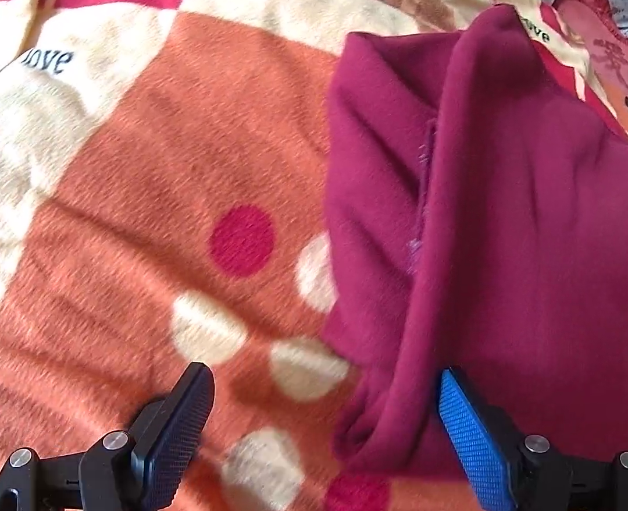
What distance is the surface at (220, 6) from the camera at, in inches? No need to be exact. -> 7 inches.
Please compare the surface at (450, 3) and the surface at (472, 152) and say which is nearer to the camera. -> The surface at (472, 152).
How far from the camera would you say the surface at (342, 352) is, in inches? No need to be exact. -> 5 inches.
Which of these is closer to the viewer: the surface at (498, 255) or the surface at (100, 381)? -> The surface at (100, 381).
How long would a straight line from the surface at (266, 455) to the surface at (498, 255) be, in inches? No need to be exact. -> 5 inches.
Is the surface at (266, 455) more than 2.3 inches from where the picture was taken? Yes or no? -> Yes.
